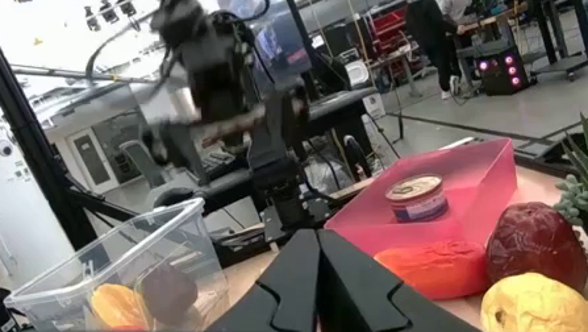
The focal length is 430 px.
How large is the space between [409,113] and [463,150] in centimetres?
472.5

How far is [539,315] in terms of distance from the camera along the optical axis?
29.3cm

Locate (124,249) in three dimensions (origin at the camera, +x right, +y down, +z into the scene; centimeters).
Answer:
(-27.5, 13.5, 67.7)

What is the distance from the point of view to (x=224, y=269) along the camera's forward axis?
756 millimetres

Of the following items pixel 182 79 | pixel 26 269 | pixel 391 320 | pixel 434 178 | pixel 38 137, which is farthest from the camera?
pixel 26 269

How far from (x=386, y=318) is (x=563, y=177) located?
2.064 ft

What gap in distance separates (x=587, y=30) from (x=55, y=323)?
4736mm

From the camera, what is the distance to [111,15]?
152.73 inches

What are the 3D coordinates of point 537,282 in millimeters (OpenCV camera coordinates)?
(175, 84, 314)

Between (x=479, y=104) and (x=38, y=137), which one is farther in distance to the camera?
(x=479, y=104)

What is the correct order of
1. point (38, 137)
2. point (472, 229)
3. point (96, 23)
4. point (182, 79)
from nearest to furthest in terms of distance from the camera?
point (182, 79) < point (472, 229) < point (38, 137) < point (96, 23)

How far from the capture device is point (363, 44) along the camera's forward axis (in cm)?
484.2

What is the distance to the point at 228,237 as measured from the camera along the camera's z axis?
33.40 inches

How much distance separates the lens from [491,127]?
12.051ft

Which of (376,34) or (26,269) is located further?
(376,34)

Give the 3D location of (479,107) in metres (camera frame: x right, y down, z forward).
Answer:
(1.861, -0.587, 4.397)

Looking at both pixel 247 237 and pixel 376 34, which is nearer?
pixel 247 237

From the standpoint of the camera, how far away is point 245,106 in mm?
468

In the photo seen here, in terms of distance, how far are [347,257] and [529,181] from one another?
625 millimetres

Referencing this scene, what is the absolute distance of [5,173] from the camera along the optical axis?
3393mm

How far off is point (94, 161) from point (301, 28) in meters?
3.686

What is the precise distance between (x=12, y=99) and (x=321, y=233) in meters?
0.750

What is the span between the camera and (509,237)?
0.367 meters
